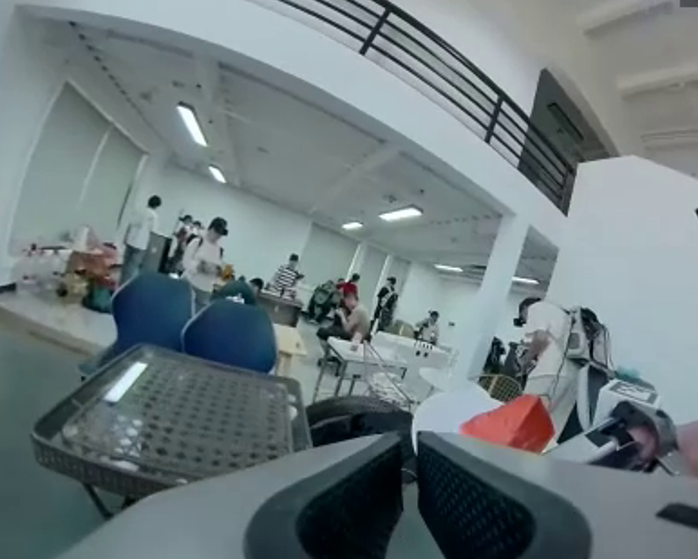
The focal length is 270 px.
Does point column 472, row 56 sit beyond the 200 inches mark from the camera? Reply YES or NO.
NO.
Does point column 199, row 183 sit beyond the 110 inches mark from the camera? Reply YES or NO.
YES.
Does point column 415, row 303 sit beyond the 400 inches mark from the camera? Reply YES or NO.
NO.
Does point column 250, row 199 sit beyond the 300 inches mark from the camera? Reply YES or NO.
NO.
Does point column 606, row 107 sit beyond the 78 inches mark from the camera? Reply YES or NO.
YES.
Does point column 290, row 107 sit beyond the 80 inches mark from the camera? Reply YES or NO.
YES.
